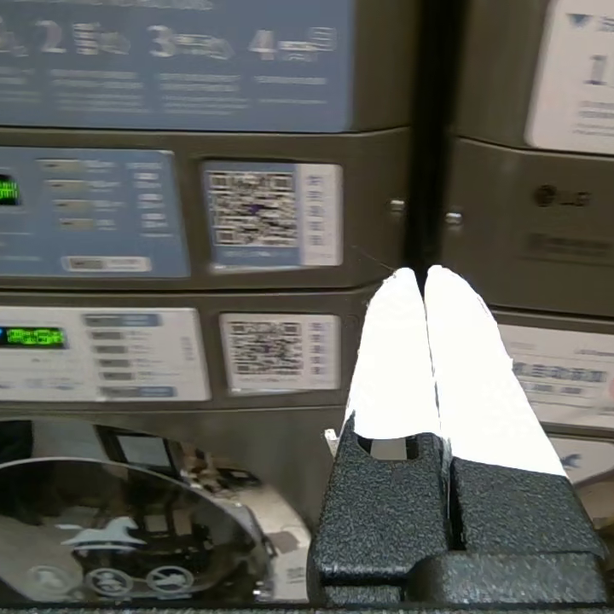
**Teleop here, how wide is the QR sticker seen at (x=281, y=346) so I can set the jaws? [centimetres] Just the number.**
10

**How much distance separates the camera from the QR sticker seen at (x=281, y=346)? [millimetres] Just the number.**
494

